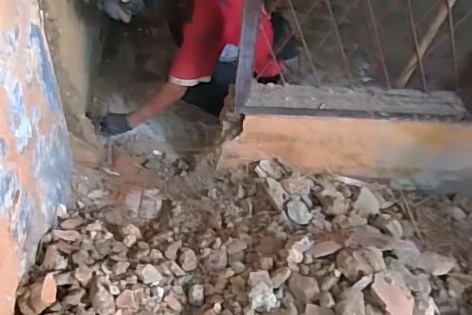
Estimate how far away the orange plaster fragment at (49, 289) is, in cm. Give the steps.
Opposite edges: (51, 272), (47, 306)
Real span: about 9.3 cm
Span in the image = sqrt((51 - 47)^2 + (306 - 272)^2) = 34 px
Focal length: about 490 px
Depth = focal length * real span / span in the image = 490 * 9.3 / 34 = 134.0 cm
